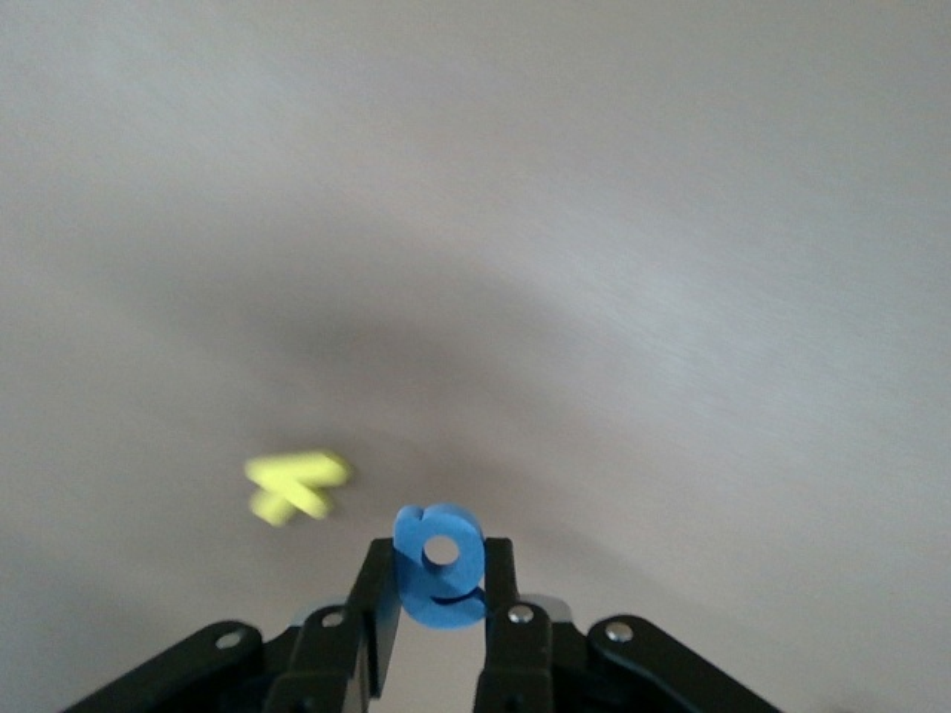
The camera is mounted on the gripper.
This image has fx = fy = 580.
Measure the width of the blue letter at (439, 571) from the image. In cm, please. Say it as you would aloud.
Two centimetres
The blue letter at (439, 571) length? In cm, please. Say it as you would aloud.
Three centimetres
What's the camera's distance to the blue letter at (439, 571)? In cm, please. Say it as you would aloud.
Fifteen centimetres
